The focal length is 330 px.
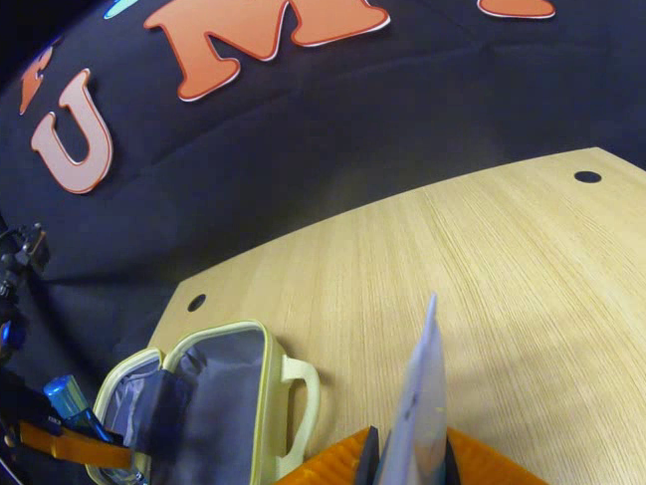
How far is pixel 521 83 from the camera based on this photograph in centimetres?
44.8

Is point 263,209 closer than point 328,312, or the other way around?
point 328,312

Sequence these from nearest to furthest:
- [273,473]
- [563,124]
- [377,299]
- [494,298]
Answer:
[273,473] → [494,298] → [377,299] → [563,124]

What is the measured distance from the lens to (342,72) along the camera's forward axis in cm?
47.1

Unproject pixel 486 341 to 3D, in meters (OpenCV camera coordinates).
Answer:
(0.172, 0.117, 0.293)

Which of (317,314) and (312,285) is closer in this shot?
(317,314)

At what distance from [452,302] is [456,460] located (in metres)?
0.299

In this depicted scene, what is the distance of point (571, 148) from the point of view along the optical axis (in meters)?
0.526

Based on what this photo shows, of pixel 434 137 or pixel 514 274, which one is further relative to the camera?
pixel 434 137

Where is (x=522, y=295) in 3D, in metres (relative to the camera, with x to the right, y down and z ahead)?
(0.233, 0.065, 0.320)

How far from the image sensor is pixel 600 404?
16.8cm

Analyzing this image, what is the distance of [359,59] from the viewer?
45.2 cm

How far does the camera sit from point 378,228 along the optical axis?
575mm

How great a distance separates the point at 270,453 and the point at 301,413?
0.079 m

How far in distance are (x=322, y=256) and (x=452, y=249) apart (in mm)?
236

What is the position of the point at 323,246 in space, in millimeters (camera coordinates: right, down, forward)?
(2, 8, 609)

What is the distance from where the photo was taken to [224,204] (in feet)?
2.144

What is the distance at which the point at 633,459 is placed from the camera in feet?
0.338

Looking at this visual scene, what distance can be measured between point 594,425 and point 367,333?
289 mm

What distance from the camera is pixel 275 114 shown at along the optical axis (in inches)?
20.63

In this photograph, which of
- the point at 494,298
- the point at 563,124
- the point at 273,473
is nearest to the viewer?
the point at 273,473

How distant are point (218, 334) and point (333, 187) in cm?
38.3

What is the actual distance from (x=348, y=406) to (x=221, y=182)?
0.515 metres
